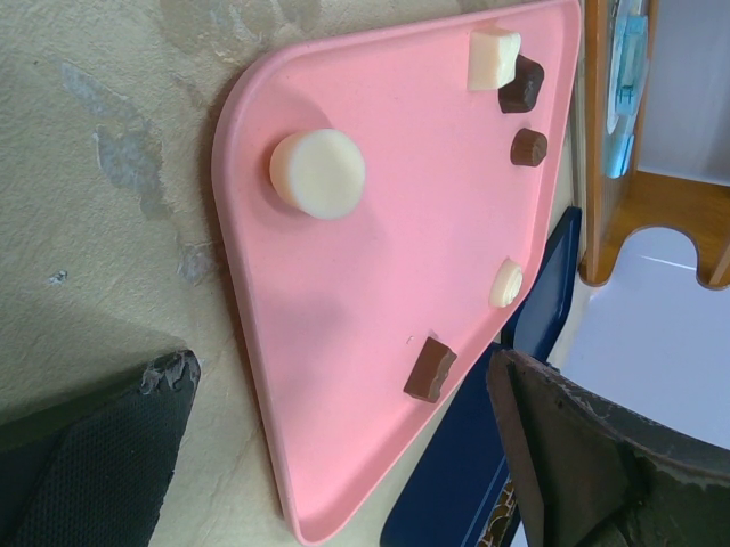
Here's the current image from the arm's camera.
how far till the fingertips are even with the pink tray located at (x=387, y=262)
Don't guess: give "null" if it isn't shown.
about 3.1 inches
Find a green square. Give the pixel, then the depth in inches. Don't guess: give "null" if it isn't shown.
null
